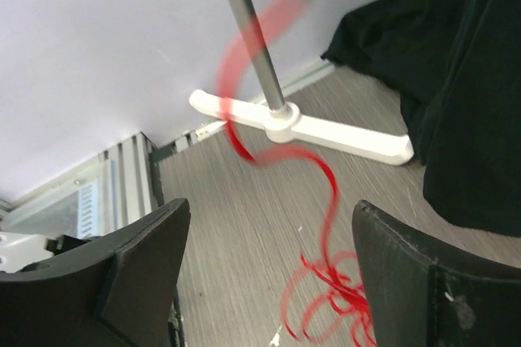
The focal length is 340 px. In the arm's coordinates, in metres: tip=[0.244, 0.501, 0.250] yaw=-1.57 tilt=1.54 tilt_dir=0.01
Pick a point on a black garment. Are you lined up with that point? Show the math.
Black garment: pixel (482, 43)
Going straight down, the gripper lands at: (344, 324)
Gap right in the image ≈ 0.102 m
Gap up in the image ≈ 0.051 m
Image right, in the arm's axes = (cos(yaw), sin(yaw)) = (cos(-1.57), sin(-1.57)) = (0.001, -1.000)
Image up, in the arm's axes = (-sin(yaw), cos(yaw)) = (1.000, 0.001)
Move = gap right · image right + gap up · image up = 0.102 · (0.001, -1.000) + 0.051 · (1.000, 0.001) = (0.051, -0.102) m
Goal = tip + move = (0.244, 0.501) + (0.051, -0.102) = (0.295, 0.399) m
Length of the move = √(0.051² + (-0.102)²) = 0.114 m
Lined up (within 0.02 m)? 0.114 ≥ 0.02, so no
